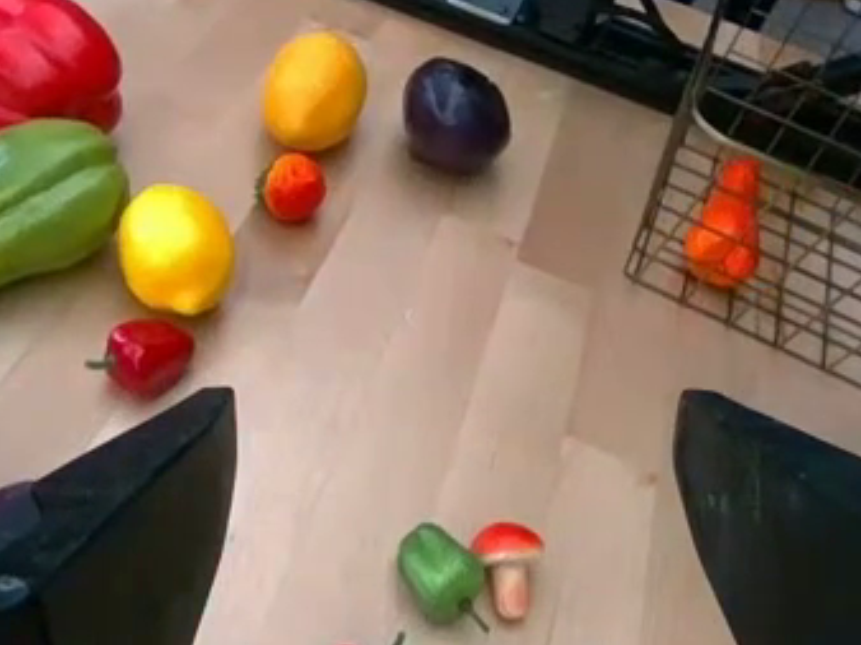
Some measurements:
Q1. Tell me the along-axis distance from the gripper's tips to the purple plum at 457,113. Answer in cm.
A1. Close to 37 cm.

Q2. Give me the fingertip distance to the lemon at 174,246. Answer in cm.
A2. 27 cm.

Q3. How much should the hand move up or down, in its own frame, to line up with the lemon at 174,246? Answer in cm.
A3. The up/down move of the end effector in its own frame that lines it up with the lemon at 174,246 is 5 cm down.

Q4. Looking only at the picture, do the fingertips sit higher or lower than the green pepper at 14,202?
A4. The fingertips are lower in the picture.

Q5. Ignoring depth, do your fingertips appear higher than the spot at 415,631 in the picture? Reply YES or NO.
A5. YES.

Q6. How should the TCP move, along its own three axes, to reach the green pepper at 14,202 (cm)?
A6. Move 17 cm left, 3 cm down and 24 cm forward.

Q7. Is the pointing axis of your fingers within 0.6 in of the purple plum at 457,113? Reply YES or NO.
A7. NO

